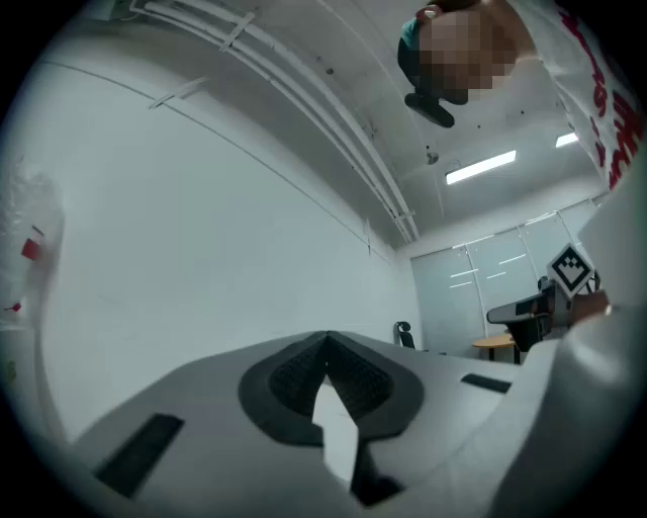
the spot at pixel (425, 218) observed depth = 236.3 centimeters.
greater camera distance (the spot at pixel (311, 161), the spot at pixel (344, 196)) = The spot at pixel (344, 196).
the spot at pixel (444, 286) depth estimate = 201.9 centimeters.
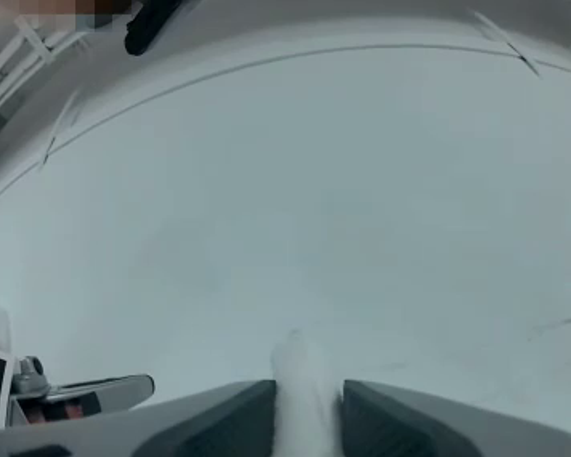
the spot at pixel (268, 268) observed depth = 41.9 centimeters.
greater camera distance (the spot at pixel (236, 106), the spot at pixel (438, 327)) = The spot at pixel (236, 106).
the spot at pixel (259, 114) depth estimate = 59.9 centimeters.
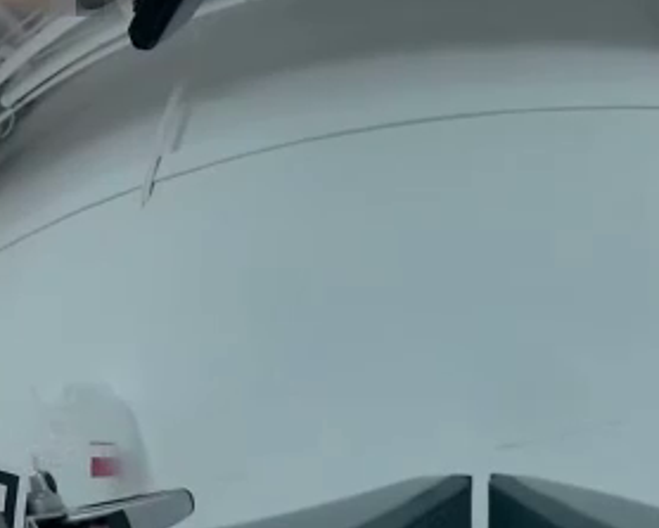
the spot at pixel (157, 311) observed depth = 93.6 centimeters.
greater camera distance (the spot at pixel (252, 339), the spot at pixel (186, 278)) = The spot at pixel (186, 278).
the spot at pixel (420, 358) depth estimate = 67.9 centimeters.
